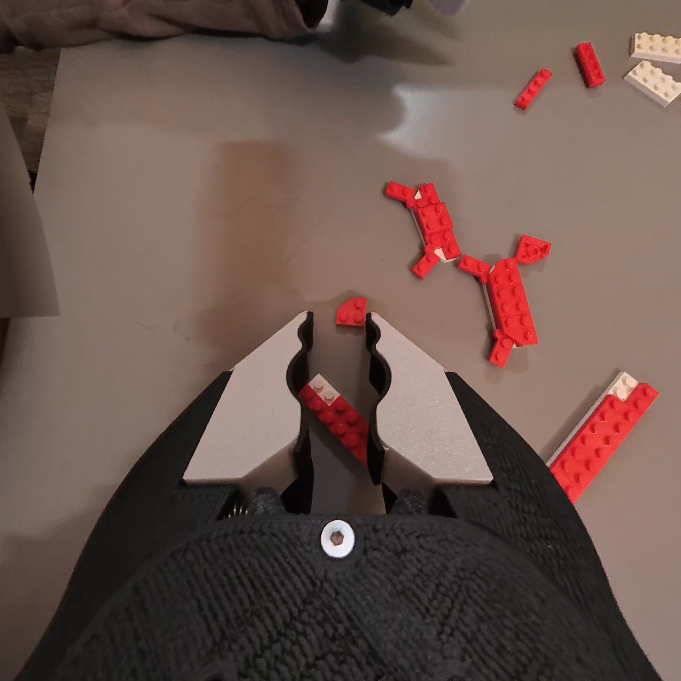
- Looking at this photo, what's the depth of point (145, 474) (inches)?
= 2.5
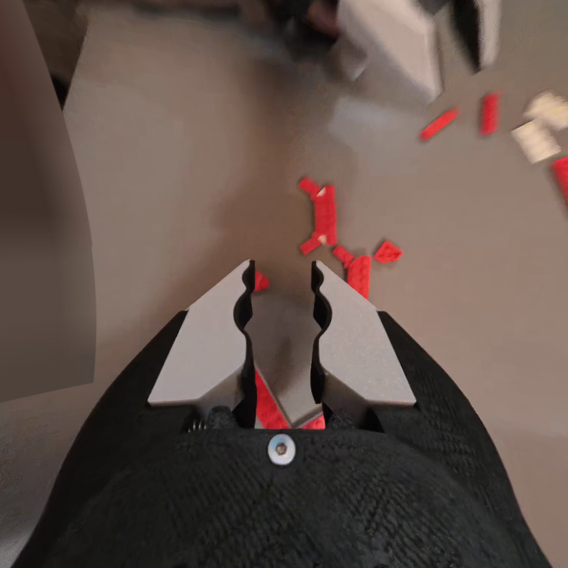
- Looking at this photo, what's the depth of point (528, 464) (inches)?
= 6.8
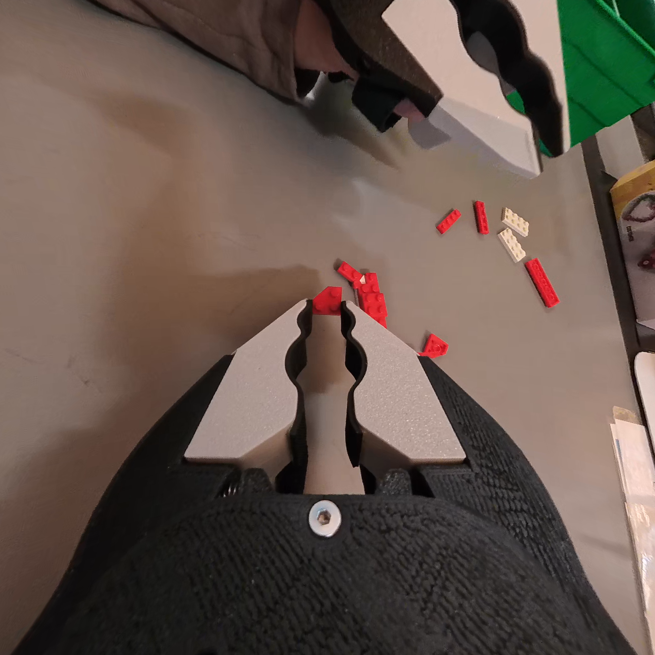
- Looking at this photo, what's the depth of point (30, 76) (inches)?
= 5.7
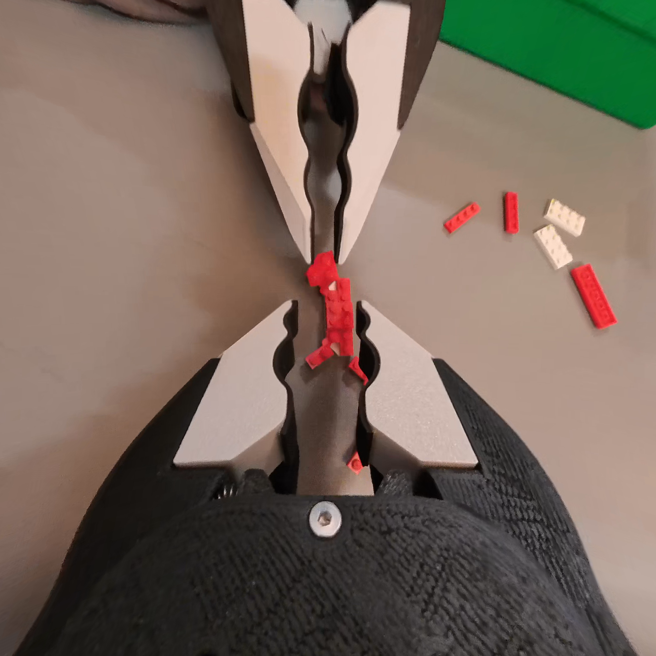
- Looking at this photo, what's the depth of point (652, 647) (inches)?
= 6.7
